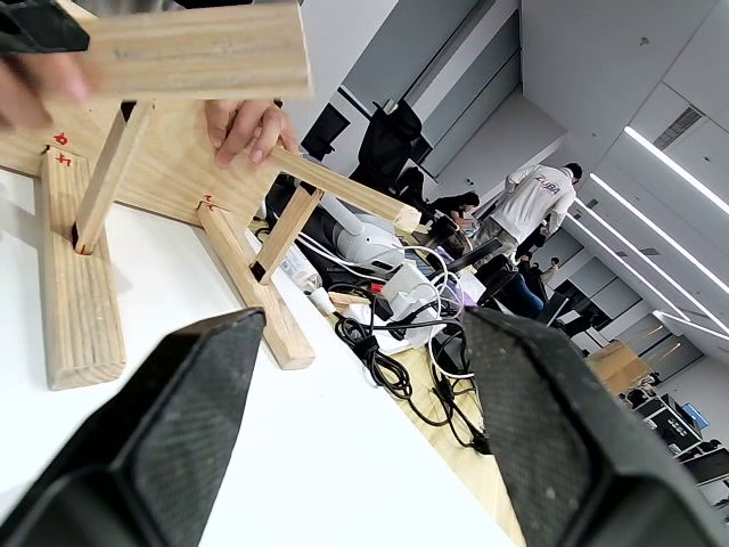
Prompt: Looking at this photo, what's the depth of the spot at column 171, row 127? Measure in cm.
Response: 32.2

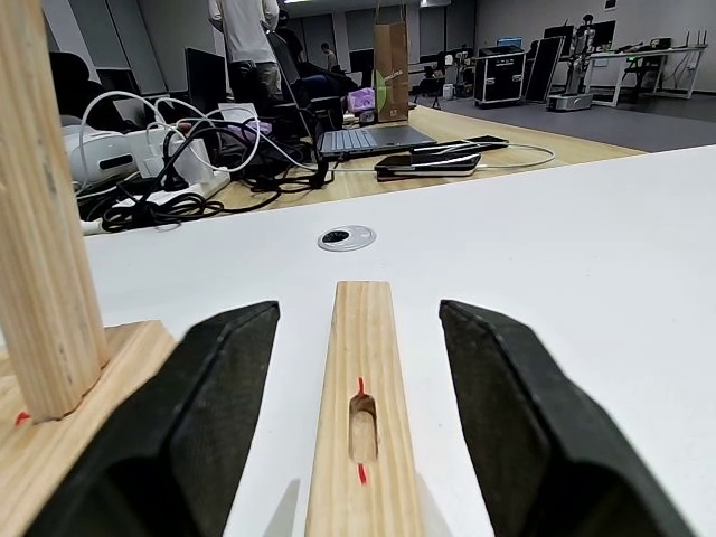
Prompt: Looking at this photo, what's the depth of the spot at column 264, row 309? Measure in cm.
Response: 9.3

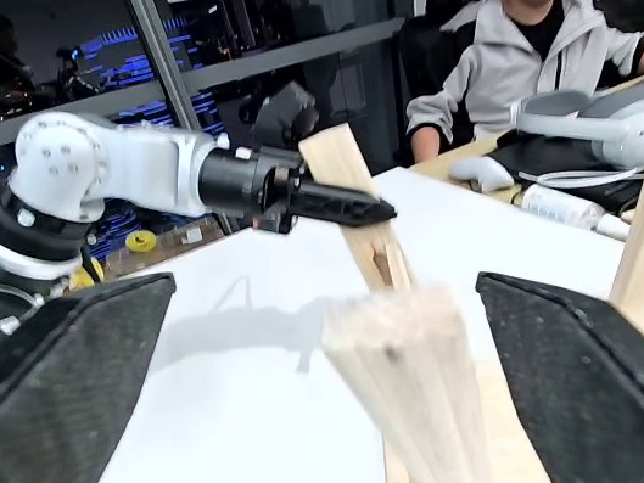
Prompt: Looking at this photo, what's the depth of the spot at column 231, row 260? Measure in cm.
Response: 59.6

